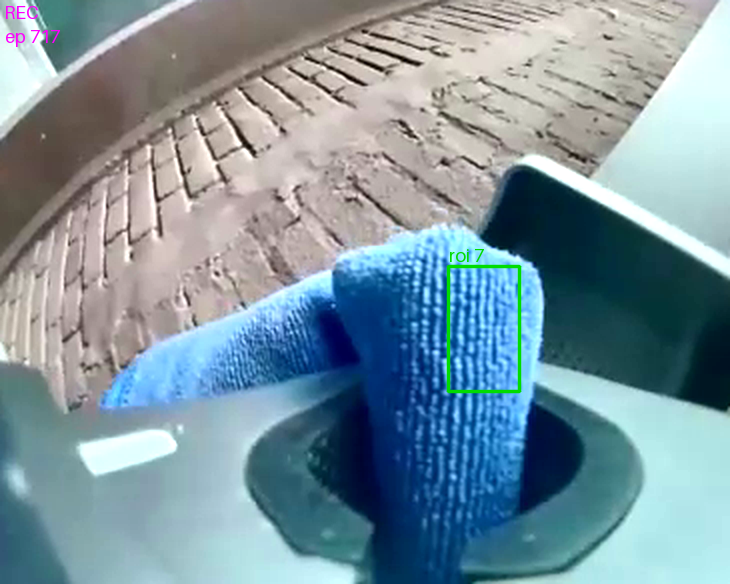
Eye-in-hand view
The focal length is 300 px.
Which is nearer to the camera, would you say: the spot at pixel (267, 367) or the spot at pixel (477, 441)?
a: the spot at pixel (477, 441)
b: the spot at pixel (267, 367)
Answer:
a
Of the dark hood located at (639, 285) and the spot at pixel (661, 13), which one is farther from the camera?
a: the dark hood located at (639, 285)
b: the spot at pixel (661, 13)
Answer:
b
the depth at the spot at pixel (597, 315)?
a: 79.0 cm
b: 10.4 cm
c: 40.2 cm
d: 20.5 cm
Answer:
b
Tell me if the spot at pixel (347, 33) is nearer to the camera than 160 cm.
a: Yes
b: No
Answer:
a
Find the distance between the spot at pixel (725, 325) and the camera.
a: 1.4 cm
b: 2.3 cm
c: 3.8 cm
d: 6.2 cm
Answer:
d
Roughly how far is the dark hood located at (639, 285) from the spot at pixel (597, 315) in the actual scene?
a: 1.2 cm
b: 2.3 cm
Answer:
b
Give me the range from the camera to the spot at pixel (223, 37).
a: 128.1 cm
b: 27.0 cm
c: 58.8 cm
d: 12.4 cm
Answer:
c
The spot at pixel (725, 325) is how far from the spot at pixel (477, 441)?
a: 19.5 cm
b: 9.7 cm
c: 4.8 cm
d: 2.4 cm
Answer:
b
